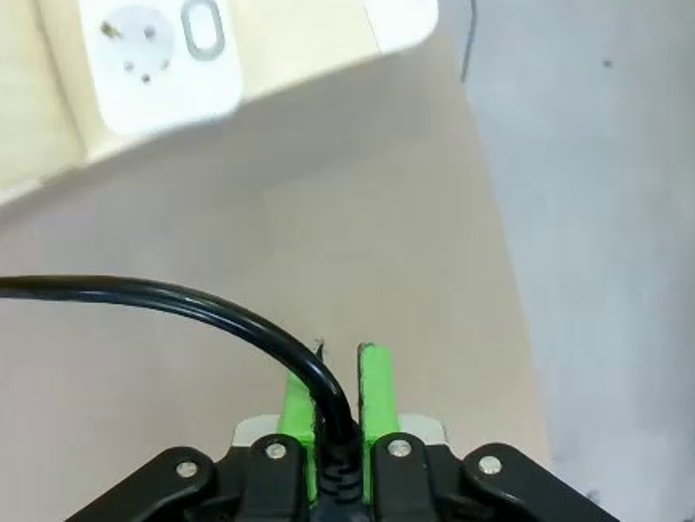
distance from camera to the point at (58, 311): 34.1 cm
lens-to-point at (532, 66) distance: 130.2 cm
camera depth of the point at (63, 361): 34.9 cm
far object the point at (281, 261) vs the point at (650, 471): The point at (650, 471)
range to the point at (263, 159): 34.8 cm
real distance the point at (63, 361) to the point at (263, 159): 18.8 cm
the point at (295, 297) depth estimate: 37.4 cm
